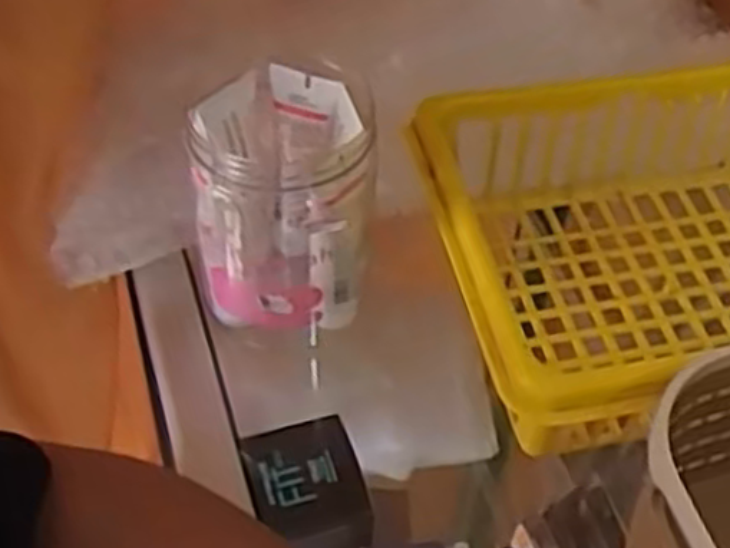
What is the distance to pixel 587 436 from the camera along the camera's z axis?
1.616 feet

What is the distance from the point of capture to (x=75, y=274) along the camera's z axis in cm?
54.8

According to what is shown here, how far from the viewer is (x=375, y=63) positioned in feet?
1.866

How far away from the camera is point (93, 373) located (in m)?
0.720

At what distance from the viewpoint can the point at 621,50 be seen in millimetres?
625

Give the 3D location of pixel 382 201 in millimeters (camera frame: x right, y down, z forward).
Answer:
(10, -41, 587)

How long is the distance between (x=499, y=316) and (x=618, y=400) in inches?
2.48

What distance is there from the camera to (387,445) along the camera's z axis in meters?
0.751

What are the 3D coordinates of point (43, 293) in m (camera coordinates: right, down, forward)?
(-0.194, 0.012, 0.634)

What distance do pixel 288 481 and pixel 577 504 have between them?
34.1 cm

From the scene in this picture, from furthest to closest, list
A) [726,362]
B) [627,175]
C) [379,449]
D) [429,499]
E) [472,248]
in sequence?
[429,499], [379,449], [627,175], [472,248], [726,362]

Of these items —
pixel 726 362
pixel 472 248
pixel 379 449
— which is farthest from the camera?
pixel 379 449

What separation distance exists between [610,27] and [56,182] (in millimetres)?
339

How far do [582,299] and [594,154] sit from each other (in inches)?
3.75

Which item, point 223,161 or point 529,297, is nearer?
point 223,161

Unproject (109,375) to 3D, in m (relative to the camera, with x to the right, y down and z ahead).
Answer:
(-0.181, 0.072, 0.743)

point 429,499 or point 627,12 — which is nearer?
point 627,12

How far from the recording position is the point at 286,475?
0.592m

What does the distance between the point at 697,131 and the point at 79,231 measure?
0.356 meters

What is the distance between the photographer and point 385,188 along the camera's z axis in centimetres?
58.1

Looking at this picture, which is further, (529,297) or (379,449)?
(379,449)

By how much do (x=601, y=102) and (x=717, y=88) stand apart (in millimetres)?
69

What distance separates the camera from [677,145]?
0.613m
